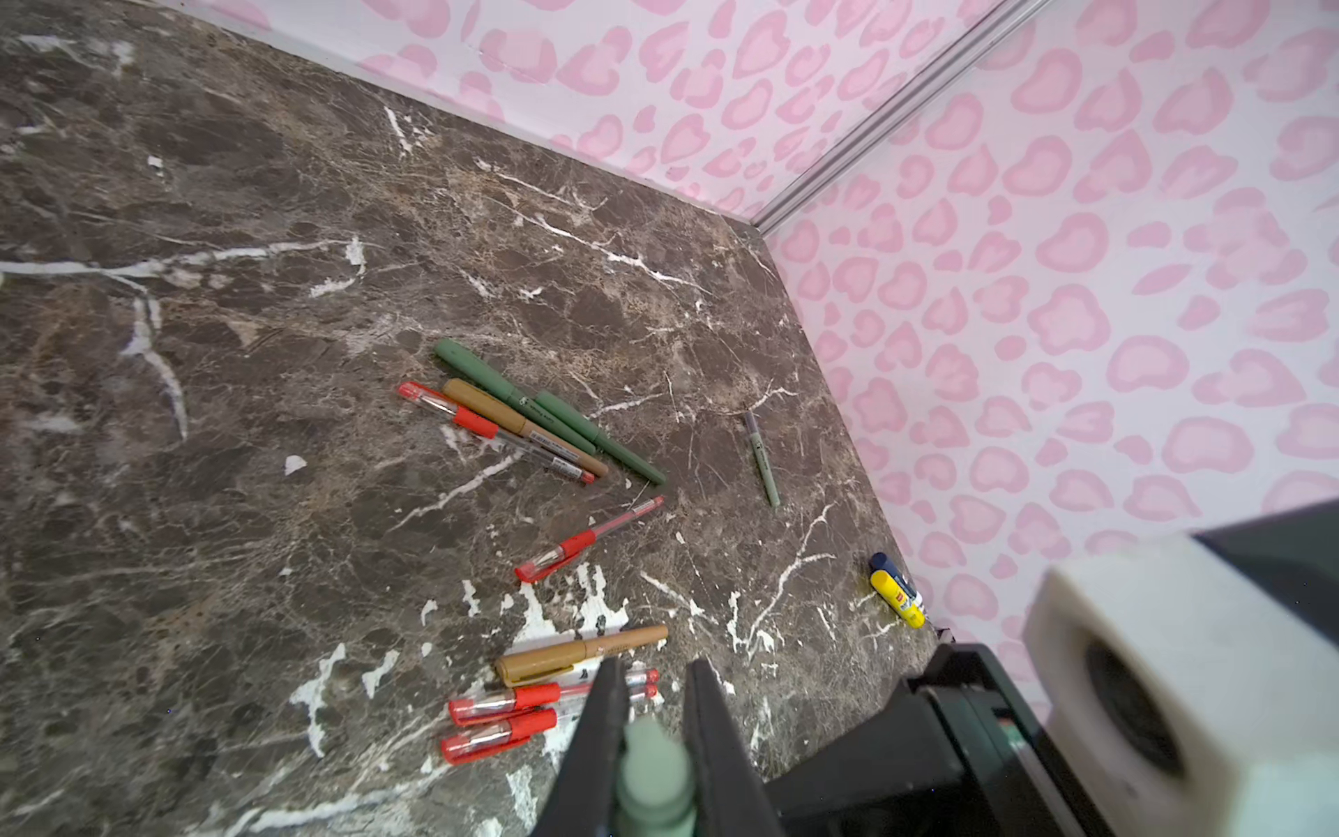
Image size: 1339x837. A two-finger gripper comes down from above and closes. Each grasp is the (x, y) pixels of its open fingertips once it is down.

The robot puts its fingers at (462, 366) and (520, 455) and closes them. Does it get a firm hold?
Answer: No

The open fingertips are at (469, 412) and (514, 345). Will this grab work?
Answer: No

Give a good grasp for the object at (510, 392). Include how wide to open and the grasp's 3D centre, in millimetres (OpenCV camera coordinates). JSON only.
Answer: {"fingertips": [[545, 492], [583, 402]], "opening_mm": 88, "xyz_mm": [-70, 20, 370]}

